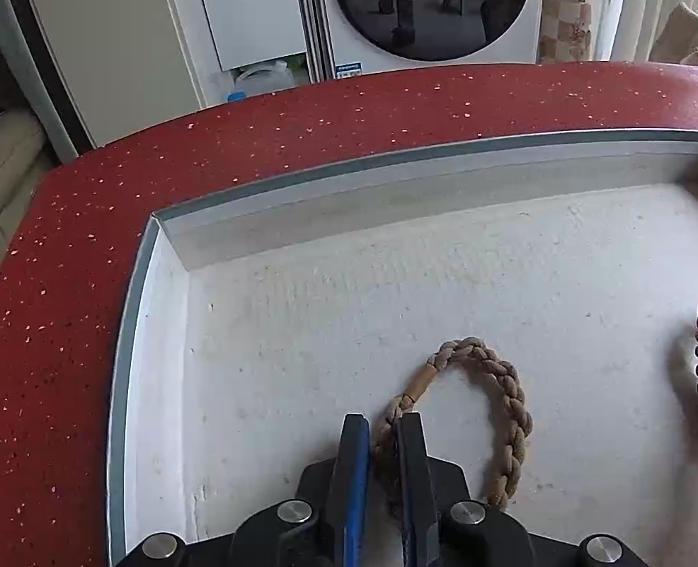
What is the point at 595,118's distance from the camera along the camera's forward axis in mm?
237

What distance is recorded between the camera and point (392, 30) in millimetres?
963

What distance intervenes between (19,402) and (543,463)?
0.739 feet

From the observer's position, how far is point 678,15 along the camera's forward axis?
0.555m

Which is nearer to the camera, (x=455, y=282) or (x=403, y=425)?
(x=403, y=425)

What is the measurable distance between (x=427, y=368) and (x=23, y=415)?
184 millimetres

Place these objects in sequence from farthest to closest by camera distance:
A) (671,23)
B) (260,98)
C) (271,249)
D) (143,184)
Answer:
(671,23), (260,98), (143,184), (271,249)

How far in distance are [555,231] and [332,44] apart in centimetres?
91.4

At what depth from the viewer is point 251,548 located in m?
0.064

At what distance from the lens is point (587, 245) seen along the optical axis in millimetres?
166

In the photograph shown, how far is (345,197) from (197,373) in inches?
3.53

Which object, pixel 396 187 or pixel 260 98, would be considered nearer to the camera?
pixel 396 187

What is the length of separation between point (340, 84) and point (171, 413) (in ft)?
0.814

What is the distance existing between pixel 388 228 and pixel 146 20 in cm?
72.4

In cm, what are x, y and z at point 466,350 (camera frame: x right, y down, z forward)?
(3.9, 2.2, 14.1)

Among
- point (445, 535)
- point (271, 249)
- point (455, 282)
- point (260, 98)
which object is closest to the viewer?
point (445, 535)

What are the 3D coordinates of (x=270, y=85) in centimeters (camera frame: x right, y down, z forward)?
(-21.3, -52.5, 106.2)

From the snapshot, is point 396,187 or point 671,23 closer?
point 396,187

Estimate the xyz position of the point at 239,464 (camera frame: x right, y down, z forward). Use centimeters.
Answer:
(-3.6, 5.8, 13.0)

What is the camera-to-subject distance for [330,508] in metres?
0.077

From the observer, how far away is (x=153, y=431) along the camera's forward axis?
0.414ft

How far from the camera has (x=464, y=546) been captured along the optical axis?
66 mm

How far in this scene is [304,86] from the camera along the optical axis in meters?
0.298
